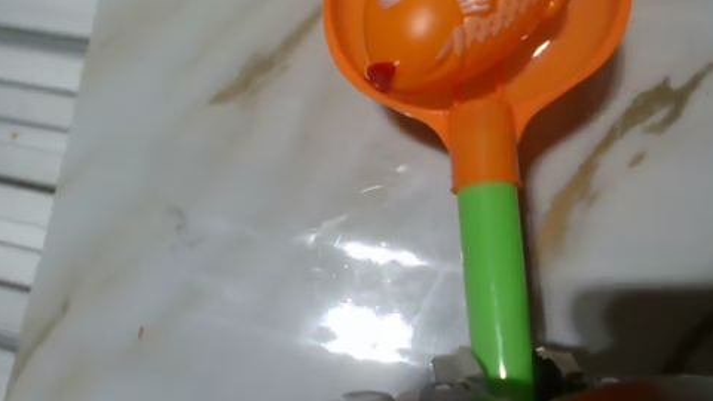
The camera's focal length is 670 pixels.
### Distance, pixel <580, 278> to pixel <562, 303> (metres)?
0.012 m.

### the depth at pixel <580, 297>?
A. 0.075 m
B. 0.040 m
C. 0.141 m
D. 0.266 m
D.

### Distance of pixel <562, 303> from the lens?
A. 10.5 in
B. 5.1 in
A.

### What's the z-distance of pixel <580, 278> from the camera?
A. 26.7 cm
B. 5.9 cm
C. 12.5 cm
A.

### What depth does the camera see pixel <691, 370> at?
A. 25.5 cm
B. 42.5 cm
A.

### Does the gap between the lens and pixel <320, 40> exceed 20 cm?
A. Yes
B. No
A.

